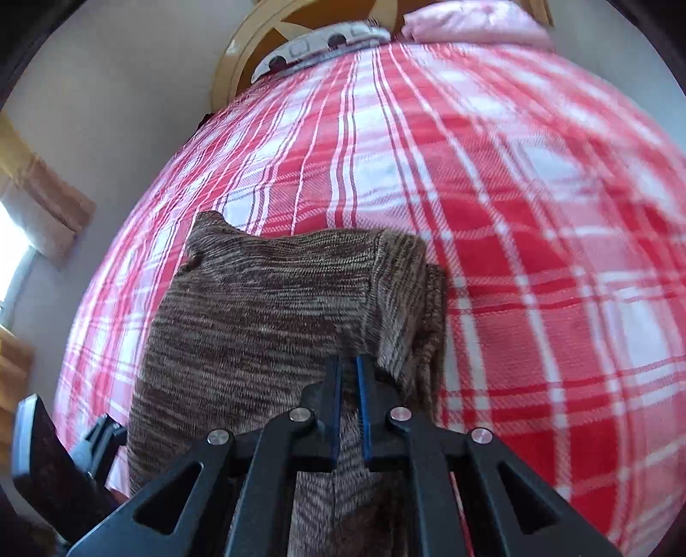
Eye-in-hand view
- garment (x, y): (266, 308)
